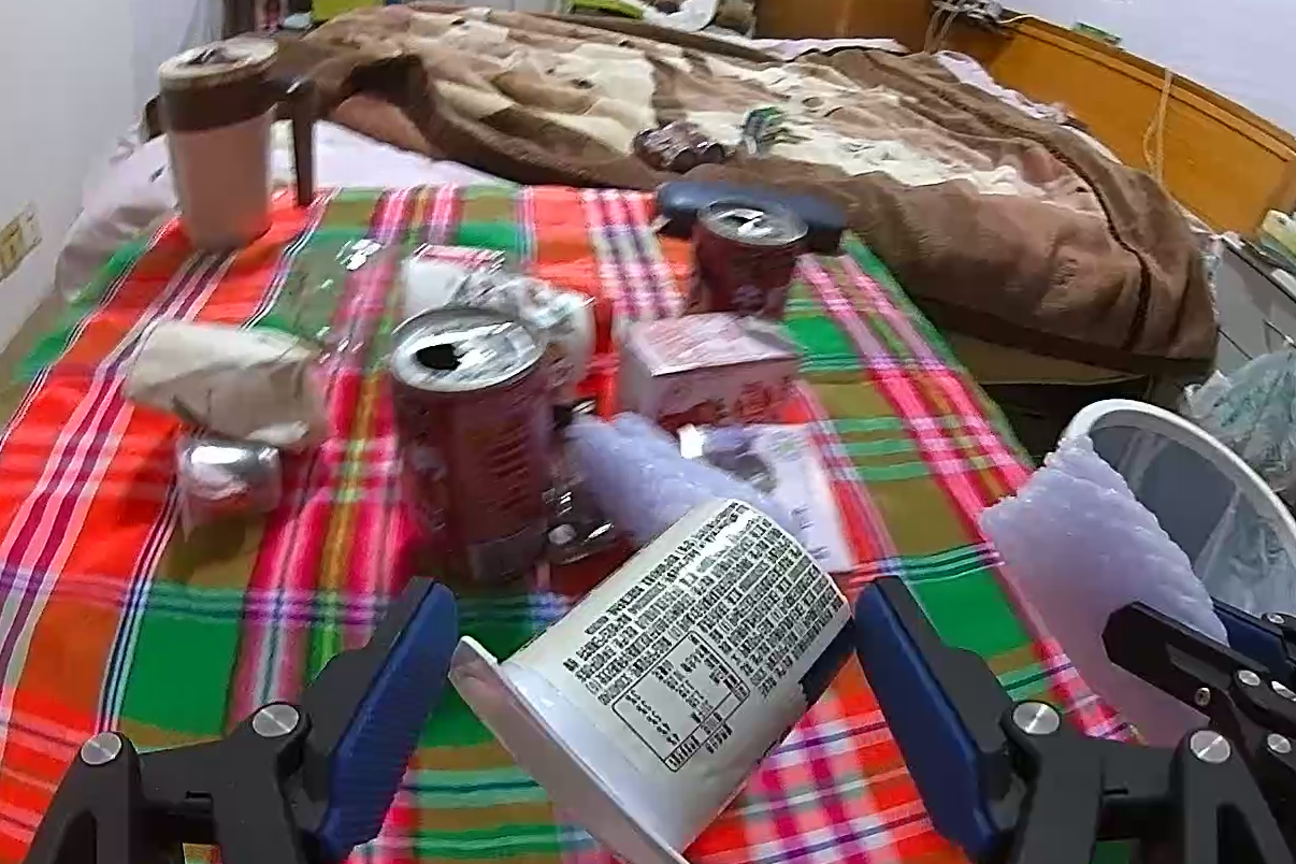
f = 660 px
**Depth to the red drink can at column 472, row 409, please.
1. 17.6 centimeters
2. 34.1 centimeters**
1

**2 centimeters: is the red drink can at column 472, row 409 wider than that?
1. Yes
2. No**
1

